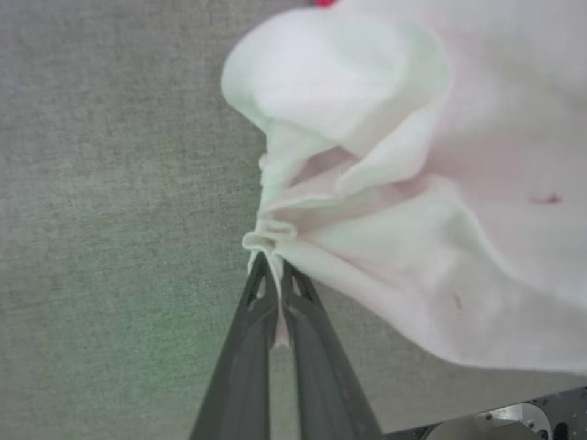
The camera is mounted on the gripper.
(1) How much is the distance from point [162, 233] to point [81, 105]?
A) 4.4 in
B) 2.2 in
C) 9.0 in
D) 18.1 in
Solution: B
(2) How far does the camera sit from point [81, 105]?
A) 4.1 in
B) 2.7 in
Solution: A
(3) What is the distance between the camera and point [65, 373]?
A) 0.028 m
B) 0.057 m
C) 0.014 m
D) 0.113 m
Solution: D
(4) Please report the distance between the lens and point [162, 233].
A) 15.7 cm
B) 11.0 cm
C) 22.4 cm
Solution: B
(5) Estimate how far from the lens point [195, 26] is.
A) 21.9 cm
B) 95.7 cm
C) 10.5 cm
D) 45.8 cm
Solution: C
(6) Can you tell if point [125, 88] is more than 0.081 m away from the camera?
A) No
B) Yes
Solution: B
